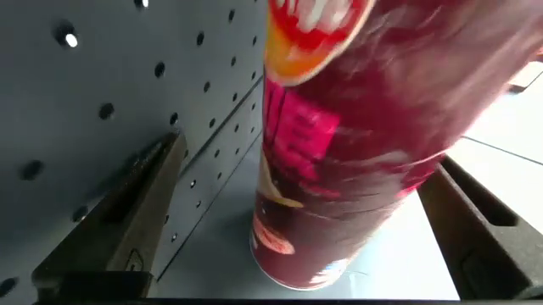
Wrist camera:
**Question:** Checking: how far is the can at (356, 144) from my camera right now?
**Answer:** Its depth is about 68 mm.

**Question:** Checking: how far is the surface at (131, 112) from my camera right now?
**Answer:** Its depth is about 94 mm.

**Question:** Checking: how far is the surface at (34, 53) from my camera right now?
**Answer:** Its depth is about 61 mm.

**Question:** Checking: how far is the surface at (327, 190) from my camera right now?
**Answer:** Its depth is about 82 mm.

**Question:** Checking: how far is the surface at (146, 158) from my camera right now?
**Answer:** Its depth is about 103 mm.

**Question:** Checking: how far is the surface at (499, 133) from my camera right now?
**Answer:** Its depth is about 245 mm.

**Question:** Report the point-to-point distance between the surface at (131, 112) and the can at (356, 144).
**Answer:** roughly 74 mm

